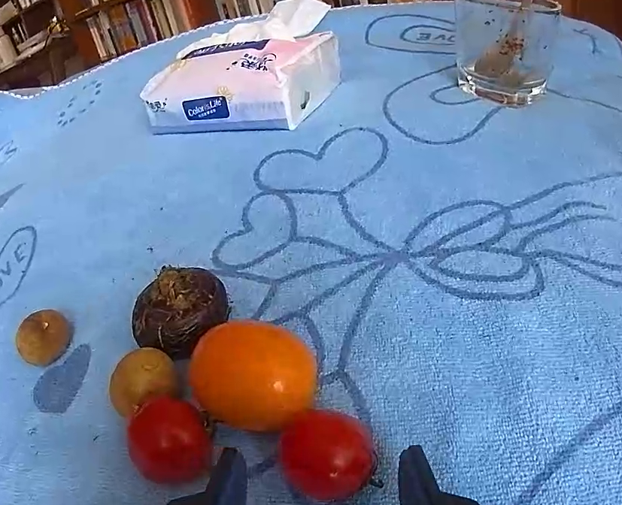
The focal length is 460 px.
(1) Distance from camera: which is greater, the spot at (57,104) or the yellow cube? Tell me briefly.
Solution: I don't see any yellow cube in this image.
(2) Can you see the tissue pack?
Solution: Yes.
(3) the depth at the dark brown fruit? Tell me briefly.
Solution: 16.7 cm.
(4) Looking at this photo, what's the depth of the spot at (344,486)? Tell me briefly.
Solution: The camera is 11.6 cm from the spot at (344,486).
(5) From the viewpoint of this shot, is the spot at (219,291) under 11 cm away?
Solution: No.
